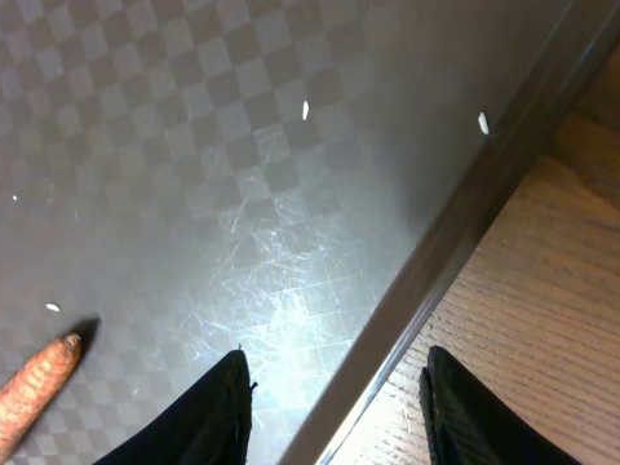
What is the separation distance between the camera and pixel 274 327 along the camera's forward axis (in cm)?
17.3

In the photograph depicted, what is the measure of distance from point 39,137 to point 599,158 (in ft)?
0.737

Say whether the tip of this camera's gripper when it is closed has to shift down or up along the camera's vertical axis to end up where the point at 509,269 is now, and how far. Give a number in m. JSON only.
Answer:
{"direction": "up", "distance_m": 0.022}

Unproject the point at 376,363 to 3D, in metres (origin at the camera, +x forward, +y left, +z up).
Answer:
(0.162, -0.026, -0.051)

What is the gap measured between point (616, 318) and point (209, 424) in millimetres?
133

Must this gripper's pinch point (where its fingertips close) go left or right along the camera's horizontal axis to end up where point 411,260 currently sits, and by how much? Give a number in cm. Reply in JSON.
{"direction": "right", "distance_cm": 3.3}

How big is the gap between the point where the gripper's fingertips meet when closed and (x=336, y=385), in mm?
80

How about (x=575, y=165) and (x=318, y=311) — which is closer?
(x=575, y=165)

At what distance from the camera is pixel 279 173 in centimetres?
16.0

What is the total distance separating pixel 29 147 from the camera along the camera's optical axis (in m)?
0.197

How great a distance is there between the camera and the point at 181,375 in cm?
19.3

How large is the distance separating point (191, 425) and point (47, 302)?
179 mm

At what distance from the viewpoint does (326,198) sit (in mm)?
156

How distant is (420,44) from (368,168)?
4.4 cm

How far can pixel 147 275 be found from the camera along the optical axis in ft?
0.620

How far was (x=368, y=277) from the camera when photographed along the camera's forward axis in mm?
157

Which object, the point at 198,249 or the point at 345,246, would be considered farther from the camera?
the point at 198,249

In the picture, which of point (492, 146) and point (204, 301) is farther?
point (204, 301)

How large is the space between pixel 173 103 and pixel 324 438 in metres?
0.151

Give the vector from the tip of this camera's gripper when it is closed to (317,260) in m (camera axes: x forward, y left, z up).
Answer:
(0.067, 0.001, 0.024)

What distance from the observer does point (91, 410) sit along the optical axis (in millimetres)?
216

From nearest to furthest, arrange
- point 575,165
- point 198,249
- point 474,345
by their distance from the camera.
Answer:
1. point 575,165
2. point 474,345
3. point 198,249

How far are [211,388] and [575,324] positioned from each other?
0.405 ft

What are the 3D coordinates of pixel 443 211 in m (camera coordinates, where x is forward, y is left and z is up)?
(0.144, -0.047, 0.007)

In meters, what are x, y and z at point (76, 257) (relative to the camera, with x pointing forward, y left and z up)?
(0.200, 0.109, -0.012)

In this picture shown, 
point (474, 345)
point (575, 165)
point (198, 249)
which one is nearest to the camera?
point (575, 165)

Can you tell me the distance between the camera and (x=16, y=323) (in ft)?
0.726
